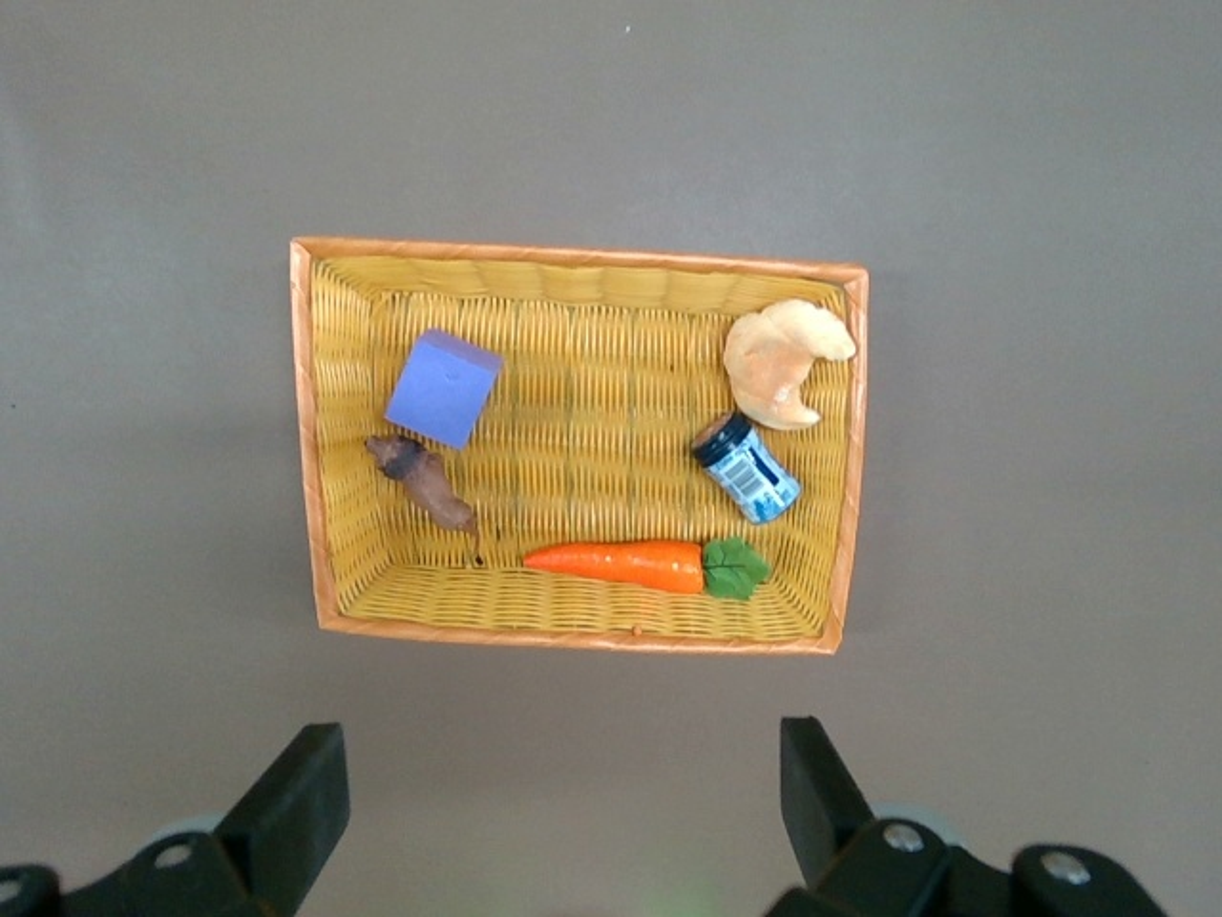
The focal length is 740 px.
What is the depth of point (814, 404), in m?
0.55
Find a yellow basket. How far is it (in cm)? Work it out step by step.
Position in the image: (608, 339)
Edge pixels: (301, 435), (862, 461)
Size in the image = sqrt((862 - 301)^2 + (461 - 435)^2) = 562 px
Actual size: about 39.4 cm
Distance = focal length * actual size / size in the image = 740 * 39.4 / 562 = 51.9 cm
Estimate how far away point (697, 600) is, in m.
0.58
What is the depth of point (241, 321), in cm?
56.7
